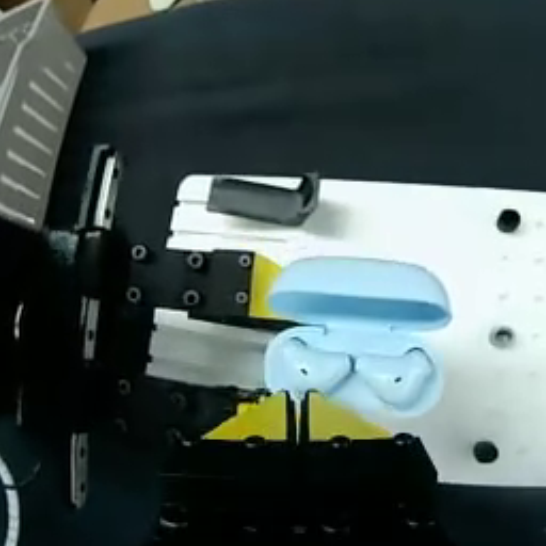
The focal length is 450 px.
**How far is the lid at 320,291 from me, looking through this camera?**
11.0 centimetres

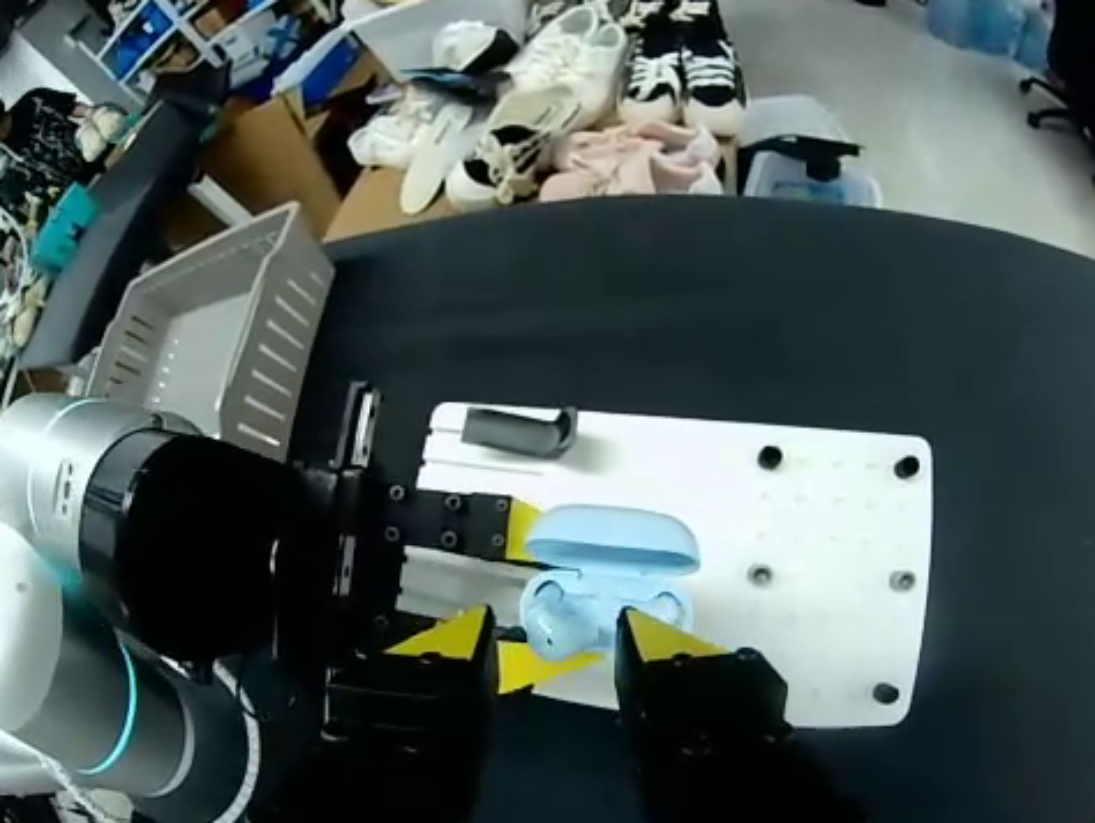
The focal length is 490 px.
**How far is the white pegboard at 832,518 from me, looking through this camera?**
22.0 centimetres

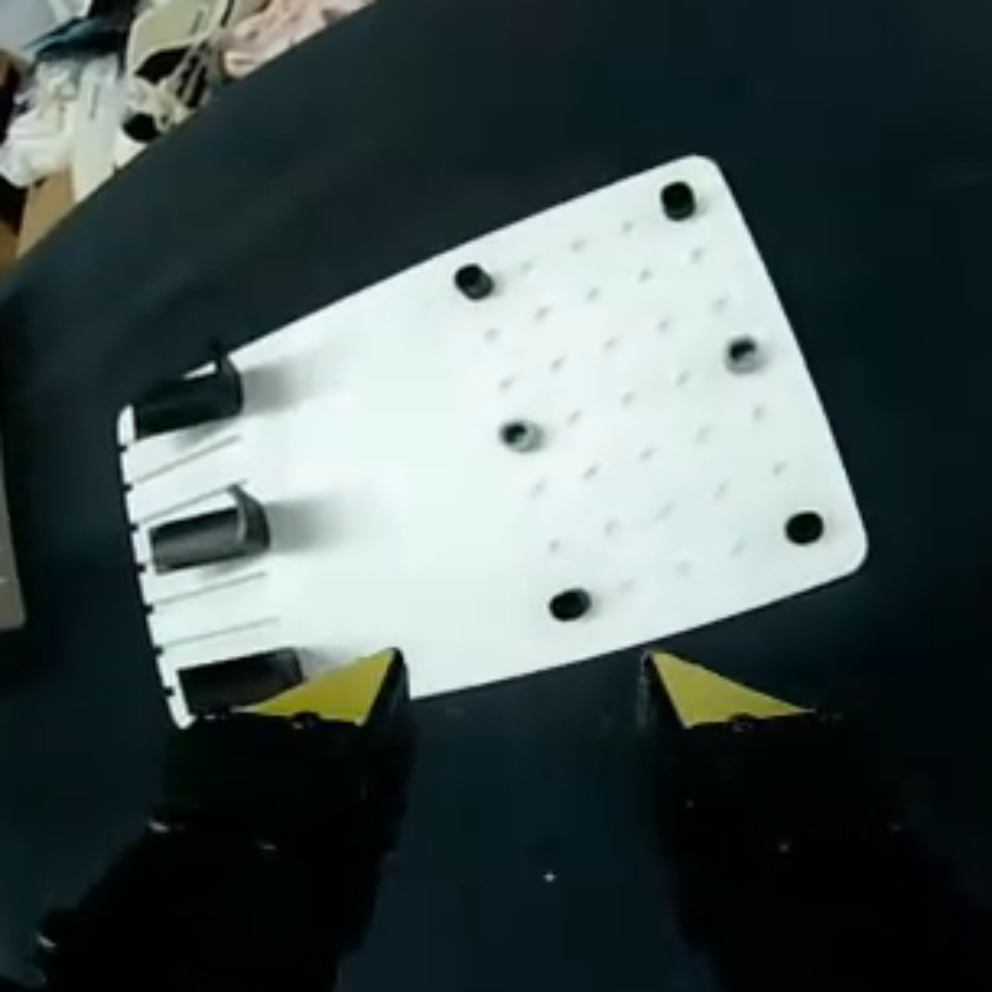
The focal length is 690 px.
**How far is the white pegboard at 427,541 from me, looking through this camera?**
24.4 centimetres

